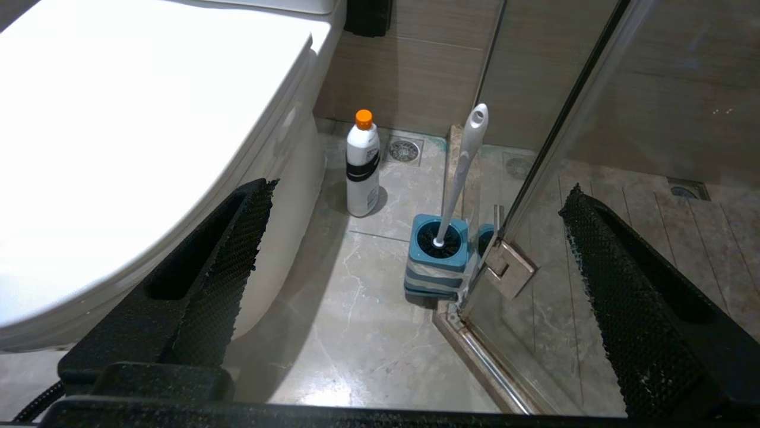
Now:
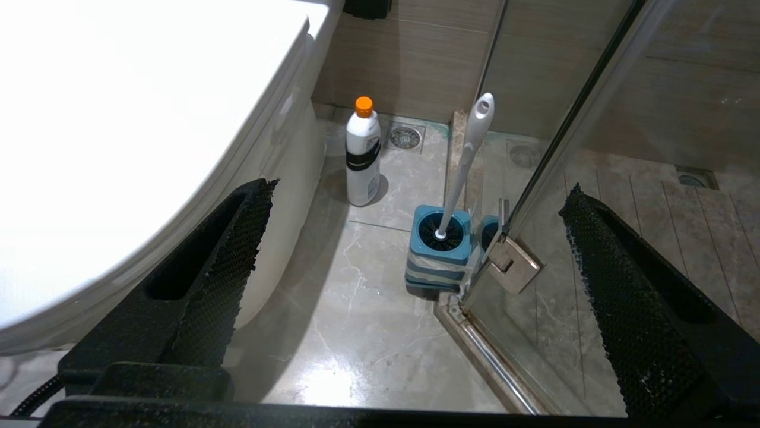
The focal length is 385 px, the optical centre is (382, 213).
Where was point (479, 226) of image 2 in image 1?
[476, 234]
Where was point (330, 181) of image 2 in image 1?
[330, 192]
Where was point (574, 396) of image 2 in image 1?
[572, 403]
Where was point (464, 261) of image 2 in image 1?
[462, 268]
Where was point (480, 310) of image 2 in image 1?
[478, 317]
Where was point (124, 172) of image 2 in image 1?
[137, 177]
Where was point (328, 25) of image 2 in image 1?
[330, 42]
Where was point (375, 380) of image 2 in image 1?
[375, 388]
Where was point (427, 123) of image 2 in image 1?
[425, 136]
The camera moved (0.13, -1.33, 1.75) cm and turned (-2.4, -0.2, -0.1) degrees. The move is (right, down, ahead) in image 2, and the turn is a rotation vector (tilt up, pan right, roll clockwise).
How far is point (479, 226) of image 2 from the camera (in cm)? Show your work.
In image 1: (476, 234)
Lens distortion: small
Without the rotation = (476, 234) rotated by (2.4, 0.2, 0.1) degrees = (477, 218)
Disparity in y = 218 - 226 = -8 px, too small to triangulate
Depth: about 57.0 cm
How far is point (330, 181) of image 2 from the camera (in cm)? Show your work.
In image 1: (330, 192)
Lens distortion: small
Without the rotation = (330, 192) rotated by (2.4, 0.2, 0.1) degrees = (331, 176)
Disparity in y = 176 - 181 = -5 px, too small to triangulate
Depth: about 90.4 cm
